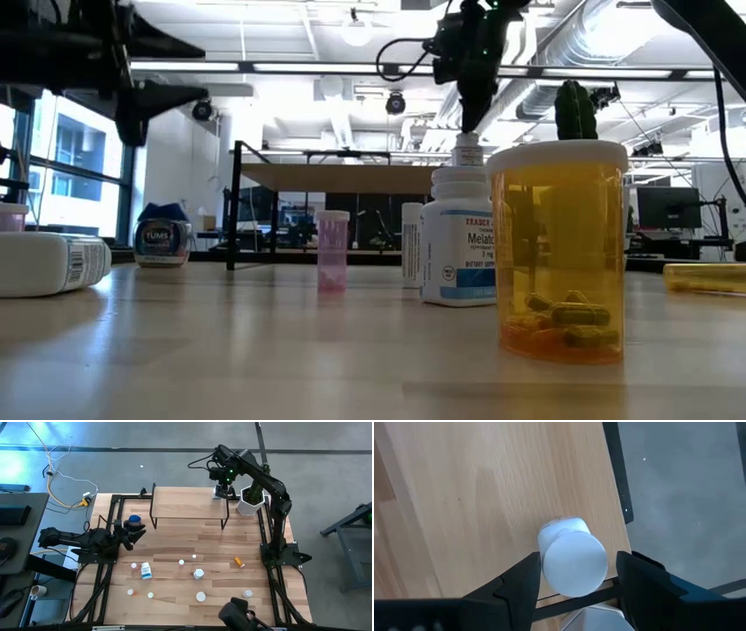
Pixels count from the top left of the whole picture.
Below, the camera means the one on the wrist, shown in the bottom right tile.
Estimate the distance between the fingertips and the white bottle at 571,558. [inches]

My estimate: 0.3 inches.

